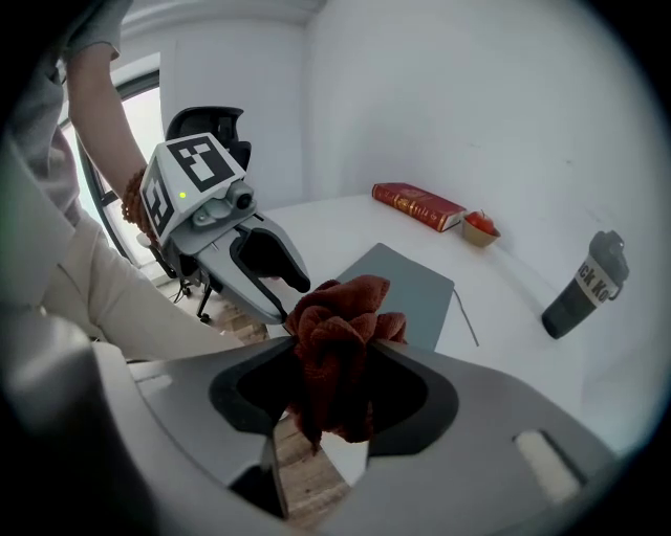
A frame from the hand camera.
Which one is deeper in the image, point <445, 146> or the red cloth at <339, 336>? point <445, 146>
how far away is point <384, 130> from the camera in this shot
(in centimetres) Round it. 56
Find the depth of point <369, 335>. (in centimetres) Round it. 9
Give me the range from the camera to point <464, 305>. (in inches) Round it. 8
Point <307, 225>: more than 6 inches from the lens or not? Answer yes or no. Yes
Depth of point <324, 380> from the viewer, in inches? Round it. 3
